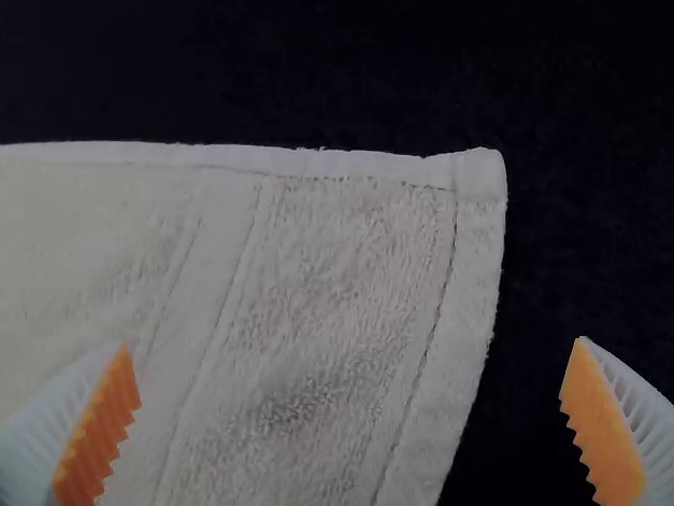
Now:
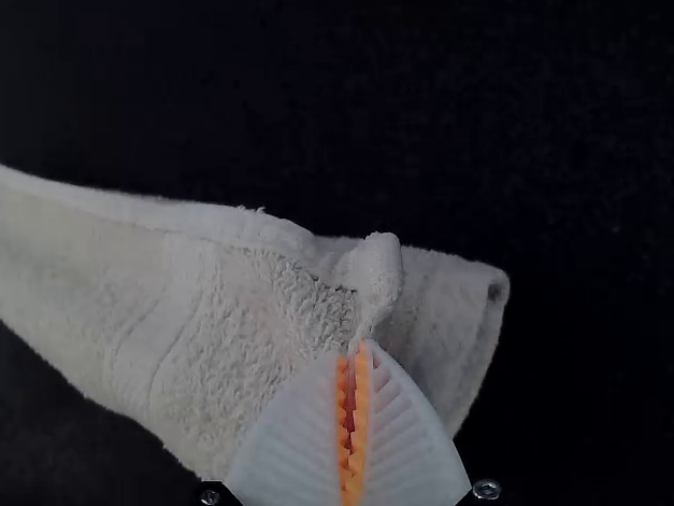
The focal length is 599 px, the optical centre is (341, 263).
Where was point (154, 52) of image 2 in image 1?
out of view
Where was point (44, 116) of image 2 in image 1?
out of view
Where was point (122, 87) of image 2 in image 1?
out of view
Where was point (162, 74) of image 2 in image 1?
out of view
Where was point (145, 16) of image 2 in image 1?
out of view
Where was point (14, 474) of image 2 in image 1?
out of view
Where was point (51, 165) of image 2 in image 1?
out of view
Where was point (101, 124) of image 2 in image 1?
out of view
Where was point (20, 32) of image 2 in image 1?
out of view
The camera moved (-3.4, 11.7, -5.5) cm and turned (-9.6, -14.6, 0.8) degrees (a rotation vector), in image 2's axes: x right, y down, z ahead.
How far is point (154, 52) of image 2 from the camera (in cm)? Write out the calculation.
Match in image 1: out of view, so can't triangulate
Depth by eye ≈ 30.5 cm
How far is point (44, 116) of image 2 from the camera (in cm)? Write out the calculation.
Match in image 1: out of view, so can't triangulate
Depth by eye ≈ 36.7 cm
